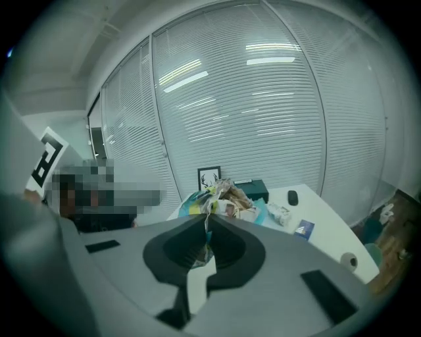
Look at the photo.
hey which is further back, the wrapper near x=222, y=195 or pixel x=201, y=132
Pixel x=201, y=132
the depth at pixel x=279, y=180 (inches)?
21.4 inches
Looking at this photo, what's the depth of pixel x=259, y=81 (inches)?
16.5 inches
Need the closer of pixel x=236, y=231 and pixel x=273, y=189 to the camera.
Pixel x=236, y=231
From the wrapper near x=222, y=195, how far is pixel x=201, y=132 (inches)?
21.1 inches
closest to cam between pixel x=239, y=119 and pixel x=233, y=171?
Pixel x=239, y=119
